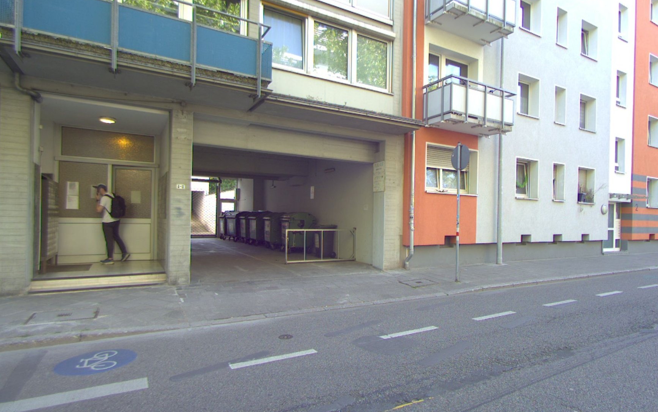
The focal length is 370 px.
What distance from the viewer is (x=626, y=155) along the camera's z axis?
16335 mm

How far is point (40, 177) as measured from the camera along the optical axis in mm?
7359

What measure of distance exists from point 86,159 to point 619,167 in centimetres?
1976

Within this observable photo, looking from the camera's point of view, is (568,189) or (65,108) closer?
(65,108)

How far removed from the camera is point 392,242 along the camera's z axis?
10.1 metres

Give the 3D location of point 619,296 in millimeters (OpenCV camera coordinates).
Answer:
(5820, 1741, 7261)

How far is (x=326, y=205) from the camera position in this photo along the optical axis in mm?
13201

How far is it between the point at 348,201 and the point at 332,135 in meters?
2.65

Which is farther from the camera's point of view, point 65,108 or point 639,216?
point 639,216

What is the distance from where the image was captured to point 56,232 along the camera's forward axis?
8.73 metres

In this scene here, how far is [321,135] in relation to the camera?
975cm

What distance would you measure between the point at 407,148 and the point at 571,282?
5.16 m

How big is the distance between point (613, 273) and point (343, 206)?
8.17m

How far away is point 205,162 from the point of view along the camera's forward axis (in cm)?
1289

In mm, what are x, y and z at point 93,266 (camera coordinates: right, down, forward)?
(-5540, 1363, 9028)

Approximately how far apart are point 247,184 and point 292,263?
34.7 feet

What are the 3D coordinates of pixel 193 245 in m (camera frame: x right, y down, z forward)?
(-5.25, 1.47, 14.76)

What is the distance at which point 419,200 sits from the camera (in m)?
10.4

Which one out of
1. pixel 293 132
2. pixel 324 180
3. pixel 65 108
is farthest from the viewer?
pixel 324 180

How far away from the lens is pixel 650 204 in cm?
1731

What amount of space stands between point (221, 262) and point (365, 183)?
4.58 meters

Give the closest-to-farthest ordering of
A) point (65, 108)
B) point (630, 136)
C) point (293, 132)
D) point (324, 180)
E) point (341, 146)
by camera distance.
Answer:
point (65, 108) < point (293, 132) < point (341, 146) < point (324, 180) < point (630, 136)

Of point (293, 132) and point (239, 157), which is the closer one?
point (293, 132)
